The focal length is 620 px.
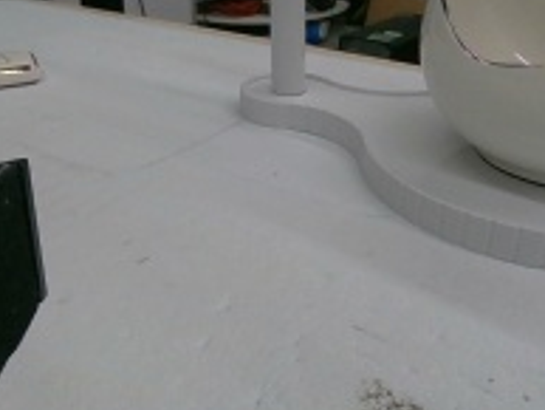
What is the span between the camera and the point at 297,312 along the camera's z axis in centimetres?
20.5

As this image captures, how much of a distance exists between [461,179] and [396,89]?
15.5 cm

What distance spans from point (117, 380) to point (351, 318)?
0.07 m

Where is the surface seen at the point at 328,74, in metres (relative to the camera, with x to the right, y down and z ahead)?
(0.040, -0.092, 0.427)

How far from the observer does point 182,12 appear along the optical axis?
2.25 m

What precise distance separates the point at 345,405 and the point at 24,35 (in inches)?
19.04

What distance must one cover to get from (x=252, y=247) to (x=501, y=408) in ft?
0.34

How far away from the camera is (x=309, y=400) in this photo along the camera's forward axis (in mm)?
173

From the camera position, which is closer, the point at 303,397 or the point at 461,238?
the point at 303,397

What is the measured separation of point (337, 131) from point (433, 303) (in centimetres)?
13.7

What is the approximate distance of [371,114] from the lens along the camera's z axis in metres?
0.32

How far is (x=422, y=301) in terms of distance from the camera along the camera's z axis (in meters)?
0.21

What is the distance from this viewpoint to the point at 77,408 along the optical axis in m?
0.17

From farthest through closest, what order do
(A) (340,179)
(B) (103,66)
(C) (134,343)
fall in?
(B) (103,66) > (A) (340,179) > (C) (134,343)

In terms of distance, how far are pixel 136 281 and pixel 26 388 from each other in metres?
0.06

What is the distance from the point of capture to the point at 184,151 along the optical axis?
1.033 feet

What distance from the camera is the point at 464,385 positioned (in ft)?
0.58

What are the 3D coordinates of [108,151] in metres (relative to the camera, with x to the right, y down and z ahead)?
(-0.085, -0.028, 0.315)

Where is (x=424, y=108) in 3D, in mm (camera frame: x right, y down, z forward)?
(82, -52, 330)

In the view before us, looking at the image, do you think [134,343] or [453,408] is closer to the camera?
[453,408]

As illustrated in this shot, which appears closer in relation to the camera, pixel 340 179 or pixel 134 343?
pixel 134 343

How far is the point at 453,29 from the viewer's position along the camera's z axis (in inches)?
9.26

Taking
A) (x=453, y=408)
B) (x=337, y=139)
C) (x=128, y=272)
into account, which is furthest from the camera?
(x=337, y=139)
